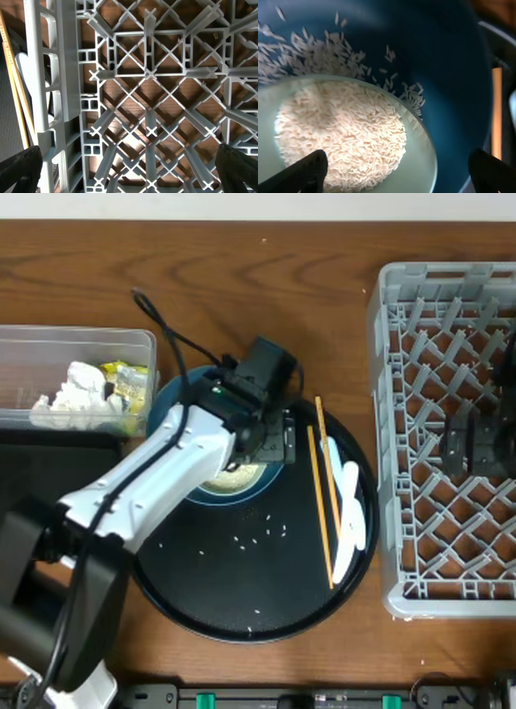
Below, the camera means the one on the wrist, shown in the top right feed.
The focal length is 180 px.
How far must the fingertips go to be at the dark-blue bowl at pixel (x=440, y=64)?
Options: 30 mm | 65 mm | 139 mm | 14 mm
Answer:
65 mm
